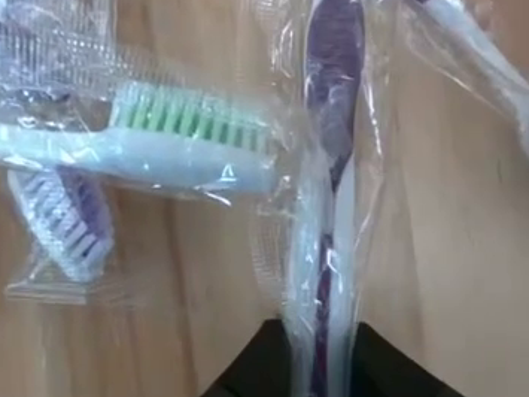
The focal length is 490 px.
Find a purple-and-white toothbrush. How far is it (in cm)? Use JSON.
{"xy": [321, 272], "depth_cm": 10.2}
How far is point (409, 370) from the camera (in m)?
0.080
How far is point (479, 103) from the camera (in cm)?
10.5
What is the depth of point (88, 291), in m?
0.102
